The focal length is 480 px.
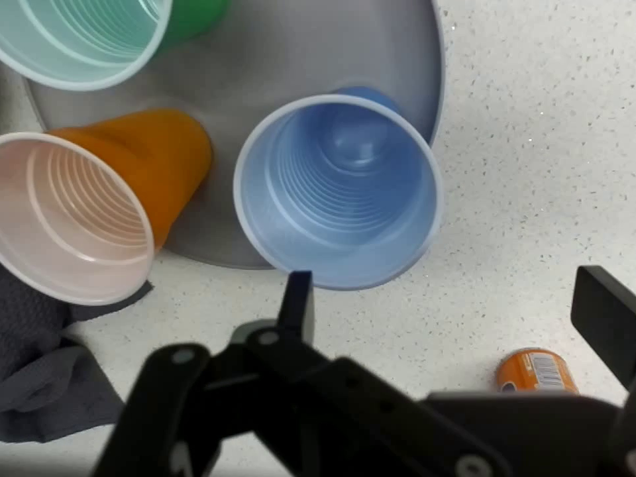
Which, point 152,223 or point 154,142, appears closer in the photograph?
point 152,223

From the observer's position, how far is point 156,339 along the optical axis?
43.3 centimetres

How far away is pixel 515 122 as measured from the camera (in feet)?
0.99

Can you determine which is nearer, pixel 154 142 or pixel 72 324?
pixel 154 142

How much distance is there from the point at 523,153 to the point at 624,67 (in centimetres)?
7.4

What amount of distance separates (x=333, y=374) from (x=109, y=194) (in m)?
0.25

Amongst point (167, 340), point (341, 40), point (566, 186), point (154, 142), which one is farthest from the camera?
point (167, 340)

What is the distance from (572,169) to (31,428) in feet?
1.59

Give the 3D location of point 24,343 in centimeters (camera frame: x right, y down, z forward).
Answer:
(-22.0, 7.9, 38.1)

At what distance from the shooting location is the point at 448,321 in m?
0.38

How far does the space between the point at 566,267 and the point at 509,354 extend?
0.09 metres

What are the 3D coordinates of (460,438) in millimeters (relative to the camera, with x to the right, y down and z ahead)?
(22, 31, 73)

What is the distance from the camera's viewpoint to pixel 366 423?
0.259ft

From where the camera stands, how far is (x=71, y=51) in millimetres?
227

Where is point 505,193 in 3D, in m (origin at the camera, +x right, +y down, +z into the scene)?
(0.129, -0.031, 0.323)

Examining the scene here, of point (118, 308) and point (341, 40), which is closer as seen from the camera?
point (341, 40)

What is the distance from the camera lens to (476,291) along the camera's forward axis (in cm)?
36.3

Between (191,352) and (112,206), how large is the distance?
21.7 centimetres

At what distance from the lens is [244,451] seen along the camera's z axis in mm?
487

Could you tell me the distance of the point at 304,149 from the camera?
28.6 centimetres

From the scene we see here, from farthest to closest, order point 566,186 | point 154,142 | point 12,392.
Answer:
point 12,392
point 566,186
point 154,142

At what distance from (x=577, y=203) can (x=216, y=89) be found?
253 mm

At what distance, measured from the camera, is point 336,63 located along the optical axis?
29.9 centimetres
